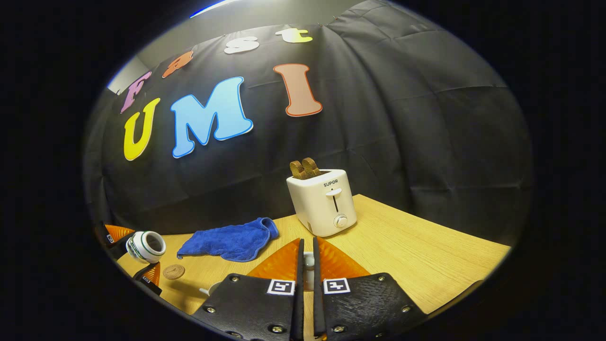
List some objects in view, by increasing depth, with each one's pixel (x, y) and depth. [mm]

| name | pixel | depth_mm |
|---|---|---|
| white toaster | [323, 203] | 310 |
| blue cloth | [242, 243] | 338 |
| brown toast slice | [298, 172] | 402 |
| brown toast slice | [308, 165] | 408 |
| colorful letter cutout | [224, 103] | 462 |
| colorful letter cutout | [302, 102] | 564 |

